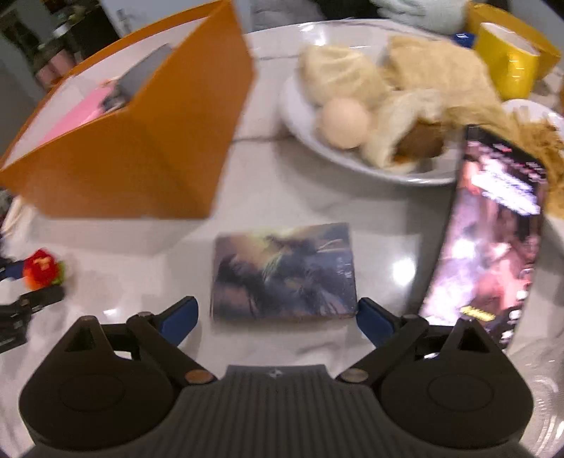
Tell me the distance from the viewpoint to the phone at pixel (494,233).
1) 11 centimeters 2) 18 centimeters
1
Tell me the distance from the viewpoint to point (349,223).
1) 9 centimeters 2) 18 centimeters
2
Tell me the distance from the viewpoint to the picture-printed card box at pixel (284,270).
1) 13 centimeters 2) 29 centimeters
1
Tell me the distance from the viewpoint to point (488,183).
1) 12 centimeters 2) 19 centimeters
1
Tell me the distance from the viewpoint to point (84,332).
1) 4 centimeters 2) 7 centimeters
2
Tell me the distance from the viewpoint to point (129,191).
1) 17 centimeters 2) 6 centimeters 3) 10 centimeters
1
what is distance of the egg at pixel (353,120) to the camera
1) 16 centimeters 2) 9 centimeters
1
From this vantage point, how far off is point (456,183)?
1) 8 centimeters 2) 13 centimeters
2
